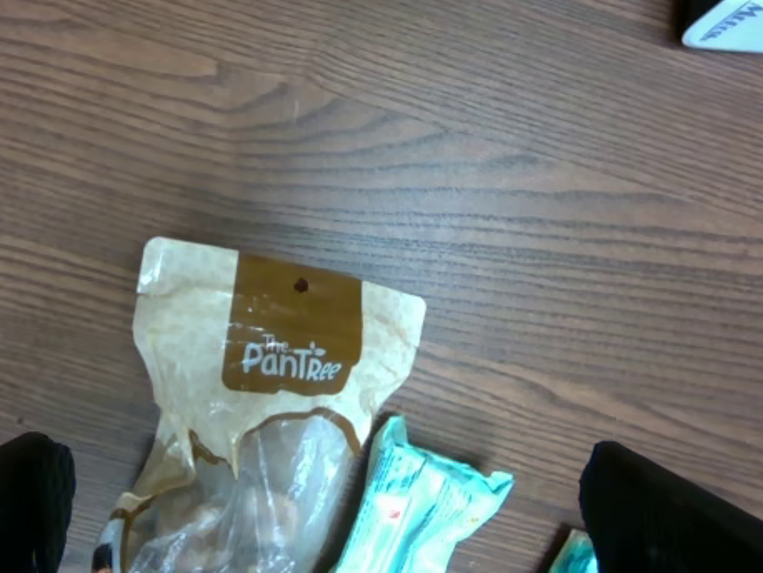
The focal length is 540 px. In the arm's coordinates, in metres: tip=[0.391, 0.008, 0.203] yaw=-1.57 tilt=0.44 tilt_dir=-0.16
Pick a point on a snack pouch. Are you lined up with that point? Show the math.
Snack pouch: at (277, 340)
Where the gripper would land: (294, 340)
Offset right in the image: about -0.008 m
Offset up in the image: about 0.000 m
Image right, in the arm's axes = (cos(yaw), sin(yaw)) = (cos(-1.57), sin(-1.57)) = (0.001, -1.000)
Image up, in the arm's axes = (-sin(yaw), cos(yaw)) = (1.000, 0.001)
Move = offset right * image right + offset up * image up = -0.008 * (0.001, -1.000) + 0.000 * (1.000, 0.001) = (0.000, 0.008) m
Goal = tip + move = (0.391, 0.008) + (0.000, 0.008) = (0.391, 0.016) m
Length of the move = sqrt(0.000^2 + 0.008^2) = 0.008 m
Lined up (within 0.02 m)? 0.008 < 0.02, so yes
